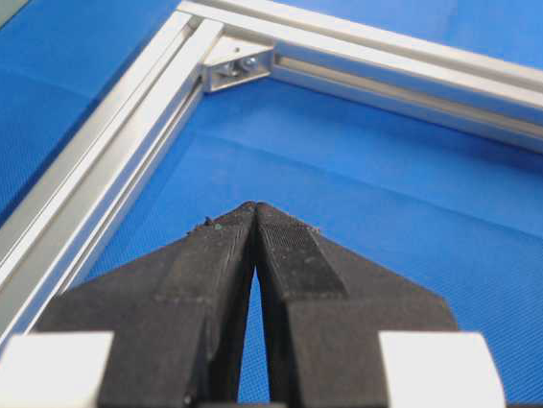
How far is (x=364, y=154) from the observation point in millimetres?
299

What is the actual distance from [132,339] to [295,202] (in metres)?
0.211

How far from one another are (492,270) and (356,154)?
8.3 centimetres

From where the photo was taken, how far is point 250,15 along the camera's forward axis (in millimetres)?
340

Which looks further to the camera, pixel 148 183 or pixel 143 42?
pixel 143 42

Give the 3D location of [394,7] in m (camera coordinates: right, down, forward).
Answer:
(0.077, -0.123, 0.382)

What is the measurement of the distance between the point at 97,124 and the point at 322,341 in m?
0.231

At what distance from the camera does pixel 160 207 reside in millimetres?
272

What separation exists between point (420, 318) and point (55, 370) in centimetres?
4.2

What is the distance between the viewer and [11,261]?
0.744 feet

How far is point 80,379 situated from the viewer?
0.064 m

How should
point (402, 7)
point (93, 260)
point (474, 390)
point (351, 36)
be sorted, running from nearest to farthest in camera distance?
1. point (474, 390)
2. point (93, 260)
3. point (351, 36)
4. point (402, 7)

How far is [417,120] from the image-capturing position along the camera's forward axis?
1.039ft

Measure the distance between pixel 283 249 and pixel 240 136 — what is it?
20.0cm

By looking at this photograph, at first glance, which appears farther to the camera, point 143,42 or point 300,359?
point 143,42

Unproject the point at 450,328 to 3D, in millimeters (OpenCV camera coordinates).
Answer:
(21, 15, 73)

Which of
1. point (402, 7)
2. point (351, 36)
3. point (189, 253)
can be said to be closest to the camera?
point (189, 253)

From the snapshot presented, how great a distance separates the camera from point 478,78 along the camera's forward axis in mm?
306

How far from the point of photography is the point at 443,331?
0.072m

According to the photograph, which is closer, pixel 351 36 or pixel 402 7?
pixel 351 36

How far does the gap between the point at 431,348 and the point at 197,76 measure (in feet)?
0.867

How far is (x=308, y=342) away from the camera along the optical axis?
70 millimetres

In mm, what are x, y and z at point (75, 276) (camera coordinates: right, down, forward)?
(-78, 29, 241)
